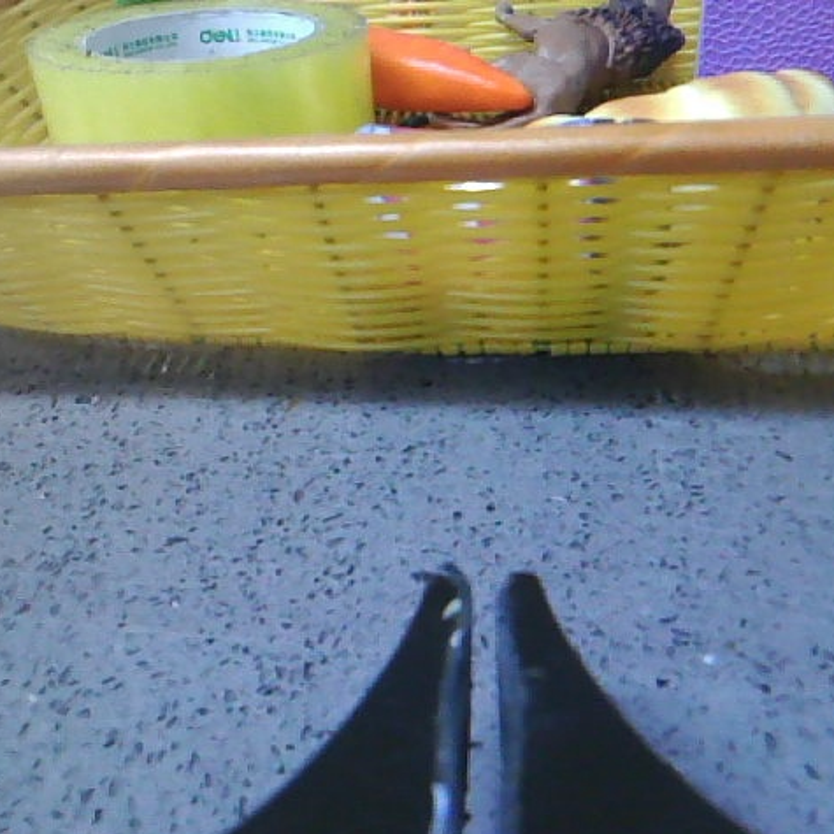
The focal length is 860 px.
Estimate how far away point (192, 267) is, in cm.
20.0
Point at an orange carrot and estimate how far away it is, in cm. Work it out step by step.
Location: (441, 76)
Endpoints: (449, 115), (452, 45)
Apparent size = √((452 - 449)² + (115 - 45)²) = 70 px
True size ≈ 2.6 cm
Distance from the camera = focal length · true size / apparent size = 860 · 2.6 / 70 = 31.9 cm
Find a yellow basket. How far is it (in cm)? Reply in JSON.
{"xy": [485, 244], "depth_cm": 18.4}
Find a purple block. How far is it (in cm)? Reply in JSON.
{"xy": [790, 37], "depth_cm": 30.4}
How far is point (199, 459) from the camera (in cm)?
20.7
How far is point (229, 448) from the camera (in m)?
0.209
